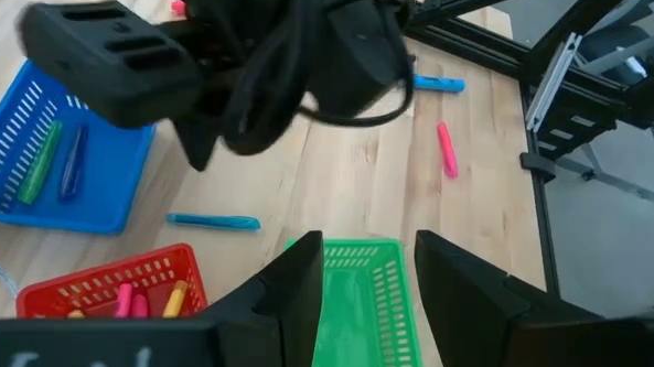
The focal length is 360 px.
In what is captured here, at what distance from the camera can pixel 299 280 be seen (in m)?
0.072

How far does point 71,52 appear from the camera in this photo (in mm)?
118

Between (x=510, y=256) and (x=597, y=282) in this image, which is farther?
(x=597, y=282)

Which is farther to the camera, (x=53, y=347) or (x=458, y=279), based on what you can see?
(x=458, y=279)

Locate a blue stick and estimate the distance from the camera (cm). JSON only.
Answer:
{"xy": [73, 164], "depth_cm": 34.3}

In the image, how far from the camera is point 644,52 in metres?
1.283

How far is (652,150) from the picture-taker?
2.182m

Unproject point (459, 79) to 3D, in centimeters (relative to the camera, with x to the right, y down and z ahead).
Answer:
(20.6, -16.1, 54.6)

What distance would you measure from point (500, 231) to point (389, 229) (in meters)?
0.158

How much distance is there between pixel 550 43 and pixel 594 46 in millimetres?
1165

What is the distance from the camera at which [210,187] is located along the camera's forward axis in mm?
376

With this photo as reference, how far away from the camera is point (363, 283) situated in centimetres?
36.7

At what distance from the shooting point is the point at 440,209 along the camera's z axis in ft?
1.456

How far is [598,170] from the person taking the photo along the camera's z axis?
1.914 meters

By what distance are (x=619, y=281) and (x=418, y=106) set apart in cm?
175.8

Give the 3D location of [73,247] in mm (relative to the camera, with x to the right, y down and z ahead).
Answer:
(-222, 56, 318)

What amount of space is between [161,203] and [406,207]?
0.270 metres
